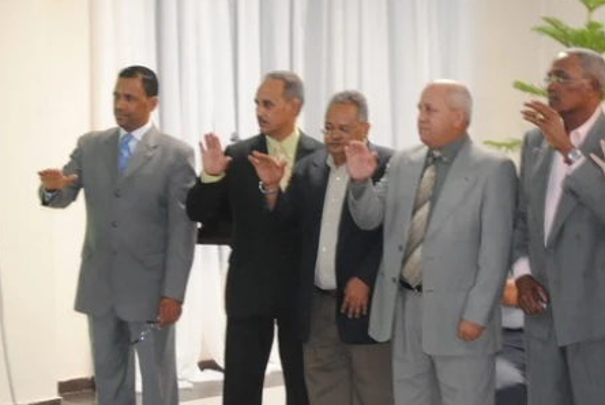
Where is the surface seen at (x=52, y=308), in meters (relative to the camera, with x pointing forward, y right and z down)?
(6.38, -1.29, 0.55)

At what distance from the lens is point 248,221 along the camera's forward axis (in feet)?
15.0

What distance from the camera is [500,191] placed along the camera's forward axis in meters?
3.96

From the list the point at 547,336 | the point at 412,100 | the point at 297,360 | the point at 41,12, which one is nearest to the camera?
the point at 547,336

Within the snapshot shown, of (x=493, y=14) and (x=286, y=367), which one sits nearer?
(x=286, y=367)

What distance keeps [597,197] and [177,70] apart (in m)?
3.88

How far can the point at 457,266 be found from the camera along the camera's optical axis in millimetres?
3970

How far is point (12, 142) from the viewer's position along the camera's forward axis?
6170 millimetres

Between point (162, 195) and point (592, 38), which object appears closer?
point (162, 195)

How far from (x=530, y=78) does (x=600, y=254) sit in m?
4.83

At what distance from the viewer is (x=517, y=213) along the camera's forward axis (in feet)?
13.3

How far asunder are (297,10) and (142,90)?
9.38ft

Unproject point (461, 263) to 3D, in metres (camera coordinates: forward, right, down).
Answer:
(3.97, 0.51, 0.20)

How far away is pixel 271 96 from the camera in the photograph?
454cm

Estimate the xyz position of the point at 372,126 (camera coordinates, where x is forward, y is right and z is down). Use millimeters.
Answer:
(7779, 442, -480)

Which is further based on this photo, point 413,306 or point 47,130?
point 47,130

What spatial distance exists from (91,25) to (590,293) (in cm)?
389

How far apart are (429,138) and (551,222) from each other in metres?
0.50

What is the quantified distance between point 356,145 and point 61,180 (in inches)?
50.6

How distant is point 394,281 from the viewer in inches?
162

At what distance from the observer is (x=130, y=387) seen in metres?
4.90

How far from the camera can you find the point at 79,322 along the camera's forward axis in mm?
6901

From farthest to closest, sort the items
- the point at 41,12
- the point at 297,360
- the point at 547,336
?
the point at 41,12
the point at 297,360
the point at 547,336
